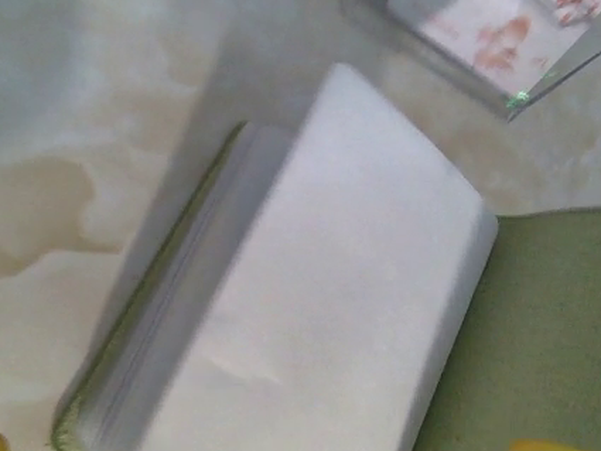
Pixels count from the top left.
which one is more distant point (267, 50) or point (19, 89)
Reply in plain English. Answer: Comparing point (19, 89) and point (267, 50), the more distant object is point (267, 50).
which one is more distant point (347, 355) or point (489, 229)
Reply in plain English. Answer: Comparing point (489, 229) and point (347, 355), the more distant object is point (489, 229).
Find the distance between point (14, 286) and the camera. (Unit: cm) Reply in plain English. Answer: Seen from the camera, point (14, 286) lies at a depth of 12.3 cm.
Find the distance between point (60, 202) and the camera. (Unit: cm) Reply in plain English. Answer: From the viewpoint of this photo, point (60, 202) is 13.3 cm away.
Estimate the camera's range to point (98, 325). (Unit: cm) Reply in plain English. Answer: As far as I can tell, point (98, 325) is 13.3 cm from the camera.
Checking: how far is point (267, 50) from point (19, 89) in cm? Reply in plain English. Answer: The real-world distance between point (267, 50) and point (19, 89) is approximately 8.2 cm.
